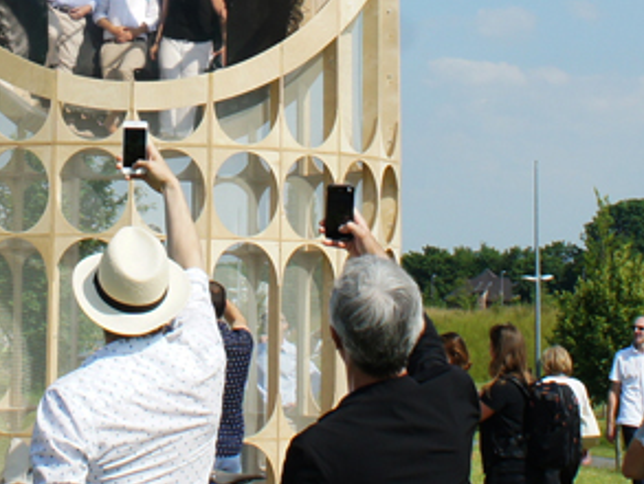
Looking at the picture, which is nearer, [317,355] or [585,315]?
[317,355]

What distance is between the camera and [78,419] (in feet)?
10.3

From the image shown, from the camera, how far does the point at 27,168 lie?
8417 millimetres

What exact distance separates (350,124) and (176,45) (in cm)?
188

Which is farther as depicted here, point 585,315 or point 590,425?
point 585,315

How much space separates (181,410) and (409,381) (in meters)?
0.61

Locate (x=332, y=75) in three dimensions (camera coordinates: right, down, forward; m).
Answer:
(0.07, -1.08, 8.61)

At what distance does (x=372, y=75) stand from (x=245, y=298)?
1.75 metres

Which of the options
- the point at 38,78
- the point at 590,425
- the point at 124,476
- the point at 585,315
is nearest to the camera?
the point at 124,476

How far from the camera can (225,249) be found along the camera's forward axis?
8.14m

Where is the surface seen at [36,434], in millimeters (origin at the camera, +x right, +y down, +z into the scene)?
(-682, 460, 3164)

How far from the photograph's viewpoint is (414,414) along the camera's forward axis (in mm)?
2977

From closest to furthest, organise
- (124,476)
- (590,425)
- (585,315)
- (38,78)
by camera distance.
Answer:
(124,476) → (38,78) → (590,425) → (585,315)

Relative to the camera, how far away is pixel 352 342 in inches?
119

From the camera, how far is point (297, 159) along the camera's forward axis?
8.36 m

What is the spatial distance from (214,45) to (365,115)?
63.7 inches

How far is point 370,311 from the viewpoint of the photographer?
9.87 ft

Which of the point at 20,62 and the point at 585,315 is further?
the point at 585,315

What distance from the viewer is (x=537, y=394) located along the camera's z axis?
8539 mm

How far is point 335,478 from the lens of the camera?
9.24ft

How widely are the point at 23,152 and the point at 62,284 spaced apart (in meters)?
0.87

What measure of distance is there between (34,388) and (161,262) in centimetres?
599

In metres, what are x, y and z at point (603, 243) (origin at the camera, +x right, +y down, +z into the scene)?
(5.33, -0.03, 26.53)
